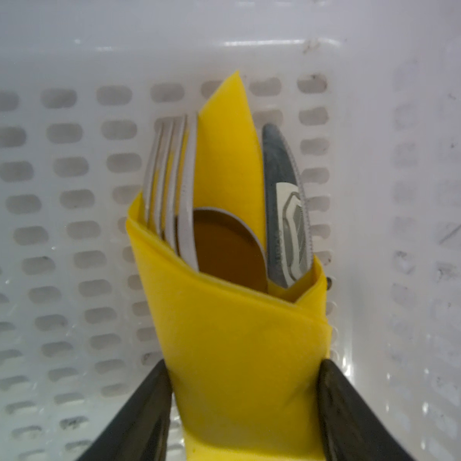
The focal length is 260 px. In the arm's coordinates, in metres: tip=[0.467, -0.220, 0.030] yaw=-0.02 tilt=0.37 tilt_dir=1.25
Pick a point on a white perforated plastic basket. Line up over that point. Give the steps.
White perforated plastic basket: at (408, 136)
Going straight down, the gripper lands at: (244, 377)
Offset right in the image ~ 0.062 m
Offset up in the image ~ 0.081 m
Image right, in the arm's axes = (cos(yaw), sin(yaw)) = (cos(-0.02), sin(-0.02)) = (1.000, -0.020)
Image up, in the arm's axes = (-sin(yaw), cos(yaw)) = (0.020, 1.000)
Move = offset right * image right + offset up * image up = 0.062 * (1.000, -0.020) + 0.081 * (0.020, 1.000) = (0.064, 0.080) m
Target = tip + move = (0.467, -0.220) + (0.064, 0.080) = (0.531, -0.140) m
Distance to move = sqrt(0.064**2 + 0.080**2) = 0.102 m
Lined up before the move (within 0.02 m)? 0.102 >= 0.02, so no
